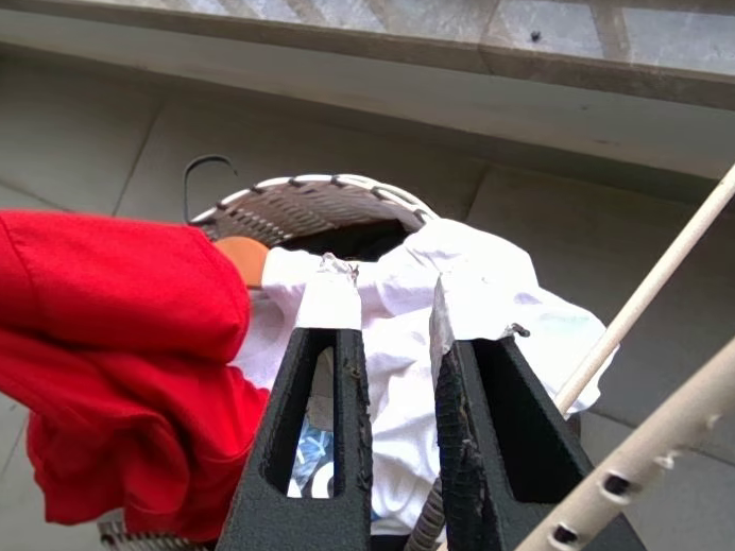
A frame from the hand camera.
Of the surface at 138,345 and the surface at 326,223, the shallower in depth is the surface at 138,345.
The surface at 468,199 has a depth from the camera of 850 millimeters.
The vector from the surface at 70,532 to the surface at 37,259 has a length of 785 millimeters.
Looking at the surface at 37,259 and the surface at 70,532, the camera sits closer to the surface at 37,259.
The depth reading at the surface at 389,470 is 404 millimeters.
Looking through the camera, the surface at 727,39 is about 468 millimeters away.
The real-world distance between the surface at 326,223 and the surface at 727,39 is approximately 312 millimeters.
